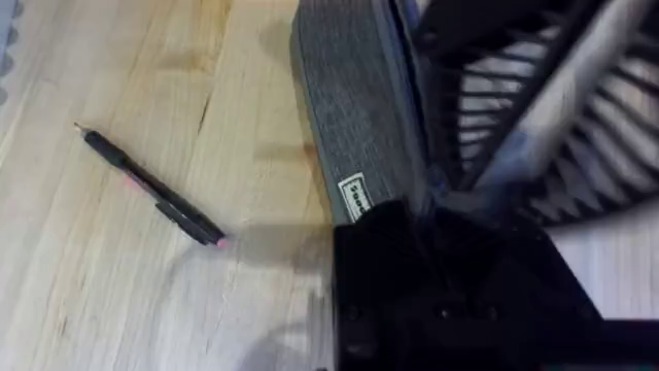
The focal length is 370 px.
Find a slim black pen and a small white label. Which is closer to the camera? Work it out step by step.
Slim black pen: at (177, 209), depth ≈ 26.4 cm
Small white label: at (353, 184), depth ≈ 21.9 cm
Depths: 21.9 < 26.4
Closer to the camera: small white label
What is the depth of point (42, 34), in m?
0.30
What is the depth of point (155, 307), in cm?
25.6
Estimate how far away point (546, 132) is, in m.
0.29
